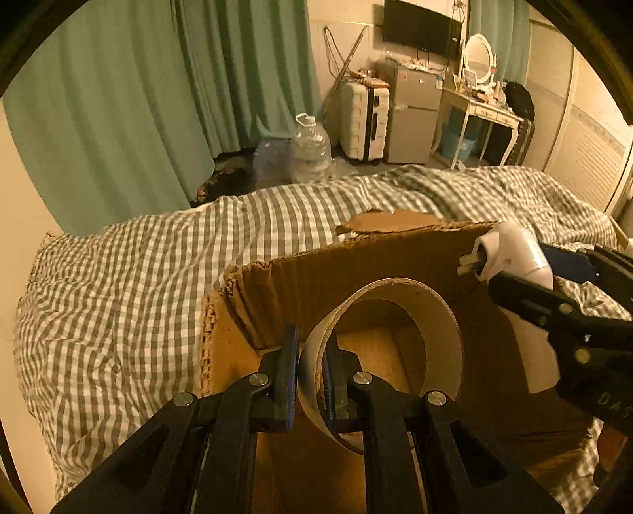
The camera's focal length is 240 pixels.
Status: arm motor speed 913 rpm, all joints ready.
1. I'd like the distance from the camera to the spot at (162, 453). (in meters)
0.040
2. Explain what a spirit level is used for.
A spirit level is used to check whether a surface is perfectly horizontal or vertical.
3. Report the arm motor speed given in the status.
913 rpm
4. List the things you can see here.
There is a cardboard box, a tan ring, black grippers, a checked cover, curtains, a suitcase, a clear plastic jug, a small fridge, a screen and a table with a mirror.
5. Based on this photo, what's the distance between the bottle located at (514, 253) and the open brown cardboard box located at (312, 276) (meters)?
0.126
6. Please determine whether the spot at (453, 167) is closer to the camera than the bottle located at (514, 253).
no
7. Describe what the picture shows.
A black gripper holds a cardboard-coloured ring over an open box on a checked bed cover, with a furnished room behind.
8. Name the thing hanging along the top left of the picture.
It is a green curtain.
